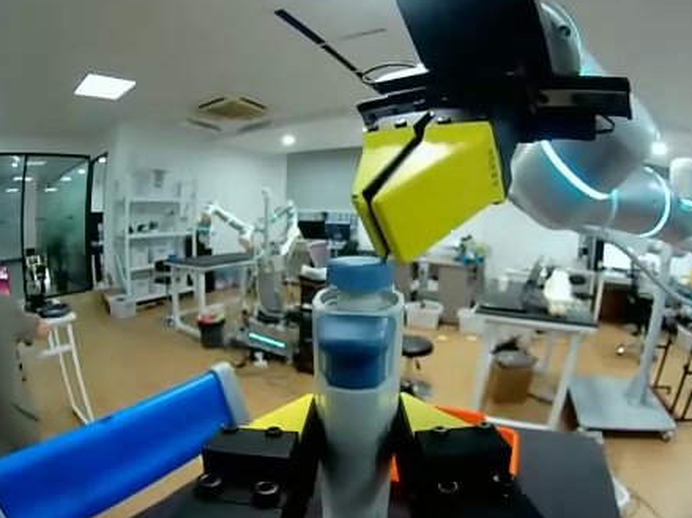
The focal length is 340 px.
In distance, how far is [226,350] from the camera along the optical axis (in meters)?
2.827

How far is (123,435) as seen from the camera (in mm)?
198

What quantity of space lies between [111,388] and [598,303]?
5543mm

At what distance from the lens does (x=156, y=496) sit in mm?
1060

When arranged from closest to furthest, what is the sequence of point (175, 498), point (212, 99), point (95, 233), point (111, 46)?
1. point (175, 498)
2. point (111, 46)
3. point (212, 99)
4. point (95, 233)

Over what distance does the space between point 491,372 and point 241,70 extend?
11.058ft

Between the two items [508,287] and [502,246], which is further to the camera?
[502,246]

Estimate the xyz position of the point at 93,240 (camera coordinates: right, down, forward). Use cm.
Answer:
(-430.5, -36.7, 452.9)

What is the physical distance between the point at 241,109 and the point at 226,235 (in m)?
2.232

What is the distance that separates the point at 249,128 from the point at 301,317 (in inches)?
122.36

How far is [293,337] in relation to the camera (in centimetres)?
261.6

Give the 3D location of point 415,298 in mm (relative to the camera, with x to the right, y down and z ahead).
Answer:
(851, 483, 4037)

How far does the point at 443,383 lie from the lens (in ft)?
7.764

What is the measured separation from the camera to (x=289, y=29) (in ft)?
6.686

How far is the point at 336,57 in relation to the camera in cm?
251.6

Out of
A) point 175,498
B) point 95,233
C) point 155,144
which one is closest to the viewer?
point 175,498

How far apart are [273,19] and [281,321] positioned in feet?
7.840

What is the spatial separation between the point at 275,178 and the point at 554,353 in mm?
5498

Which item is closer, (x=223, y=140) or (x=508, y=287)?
(x=508, y=287)

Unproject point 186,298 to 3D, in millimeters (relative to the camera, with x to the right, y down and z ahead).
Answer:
(-2333, 561, 4496)

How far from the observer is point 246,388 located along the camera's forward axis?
219.2 centimetres

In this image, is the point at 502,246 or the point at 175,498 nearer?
the point at 175,498

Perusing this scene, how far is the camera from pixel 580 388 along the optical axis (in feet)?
6.210
